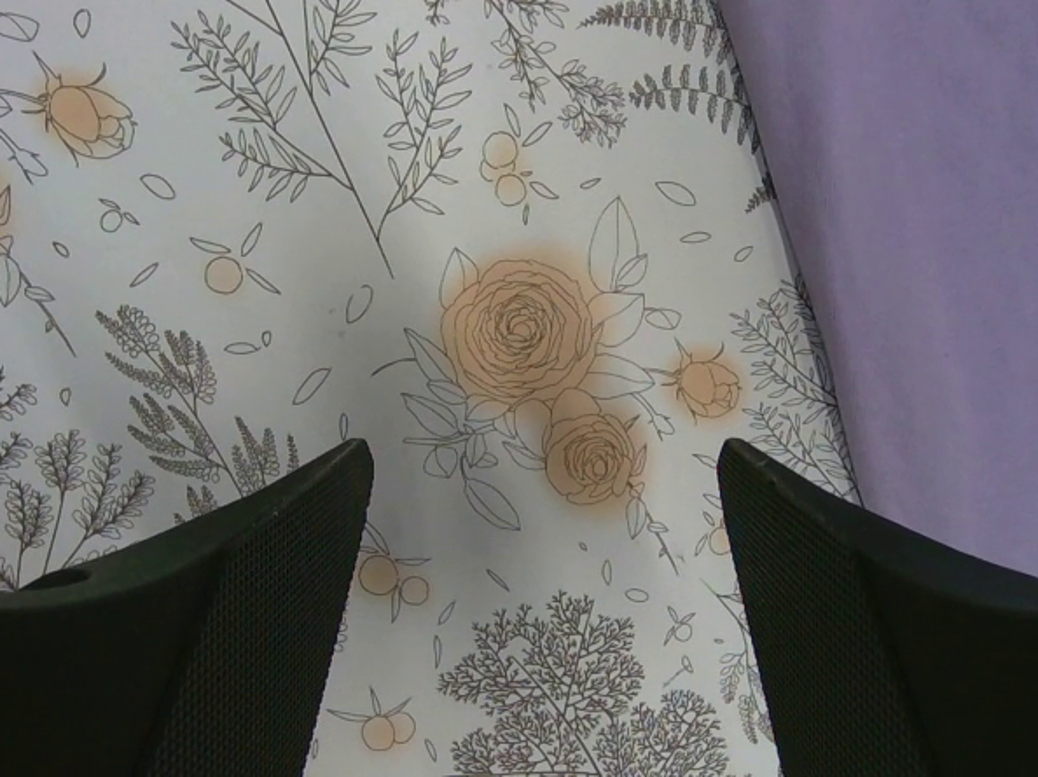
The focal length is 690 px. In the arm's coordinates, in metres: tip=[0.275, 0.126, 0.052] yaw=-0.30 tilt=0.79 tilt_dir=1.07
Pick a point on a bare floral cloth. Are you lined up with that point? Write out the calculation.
Bare floral cloth: pixel (422, 196)
Going straight down, the gripper lands at: (516, 420)
Gap right in the picture ≈ -0.025 m
Gap up in the picture ≈ 0.059 m
Picture right, in the arm's axes = (cos(yaw), sin(yaw)) = (cos(-0.30), sin(-0.30)) = (0.955, -0.296)
Picture up, in the arm's axes = (-sin(yaw), cos(yaw)) = (0.296, 0.955)
Move = gap right * picture right + gap up * picture up = -0.025 * (0.955, -0.296) + 0.059 * (0.296, 0.955) = (-0.006, 0.064) m
Target = tip + move = (0.275, 0.126) + (-0.006, 0.064) = (0.269, 0.190) m
Length of the move = sqrt((-0.006)^2 + 0.064^2) = 0.064 m
Lined up (within 0.02 m)? 0.064 >= 0.02, so no
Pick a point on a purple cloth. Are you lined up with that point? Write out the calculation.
Purple cloth: pixel (927, 77)
Going straight down, the gripper lands at: (516, 420)
Gap right in the picture ≈ 0.114 m
Gap up in the picture ≈ 0.095 m
Picture right, in the arm's axes = (cos(yaw), sin(yaw)) = (cos(-0.30), sin(-0.30)) = (0.955, -0.296)
Picture up, in the arm's axes = (-sin(yaw), cos(yaw)) = (0.296, 0.955)
Move = gap right * picture right + gap up * picture up = 0.114 * (0.955, -0.296) + 0.095 * (0.296, 0.955) = (0.137, 0.057) m
Target = tip + move = (0.275, 0.126) + (0.137, 0.057) = (0.412, 0.183) m
Length of the move = sqrt(0.137^2 + 0.057^2) = 0.148 m
Lined up (within 0.02 m)? 0.148 >= 0.02, so no
